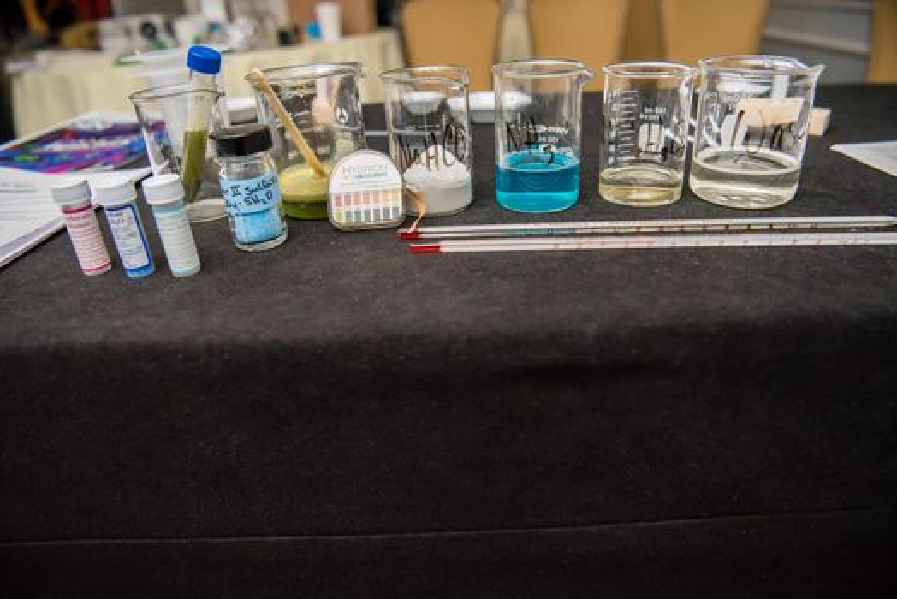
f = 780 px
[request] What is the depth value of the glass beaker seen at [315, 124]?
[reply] about 22.3 in
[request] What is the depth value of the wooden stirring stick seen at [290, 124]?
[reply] about 20.9 in
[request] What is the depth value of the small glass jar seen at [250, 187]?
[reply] about 19.4 in
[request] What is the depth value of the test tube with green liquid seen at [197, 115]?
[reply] about 21.5 in
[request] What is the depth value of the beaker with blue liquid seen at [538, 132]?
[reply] about 21.5 in
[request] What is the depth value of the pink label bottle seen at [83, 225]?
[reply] about 19.5 in
